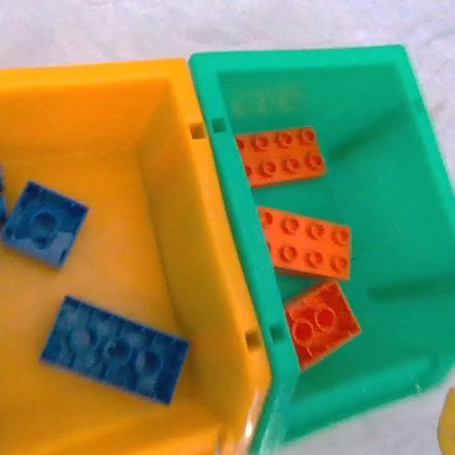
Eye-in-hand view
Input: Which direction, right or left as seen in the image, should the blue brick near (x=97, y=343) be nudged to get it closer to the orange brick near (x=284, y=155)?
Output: right
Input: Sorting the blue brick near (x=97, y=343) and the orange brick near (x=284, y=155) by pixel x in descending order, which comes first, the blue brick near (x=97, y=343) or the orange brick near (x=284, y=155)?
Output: the orange brick
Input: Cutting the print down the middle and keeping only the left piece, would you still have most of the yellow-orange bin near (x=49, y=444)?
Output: yes
